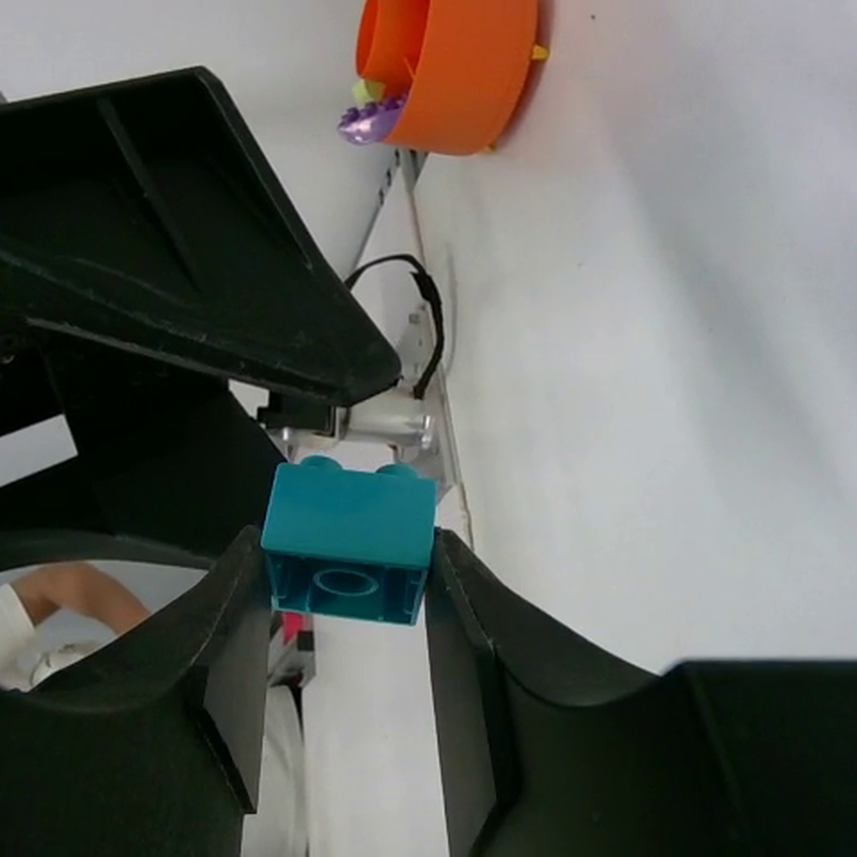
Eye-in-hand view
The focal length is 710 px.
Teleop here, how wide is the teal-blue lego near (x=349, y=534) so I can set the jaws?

3 centimeters

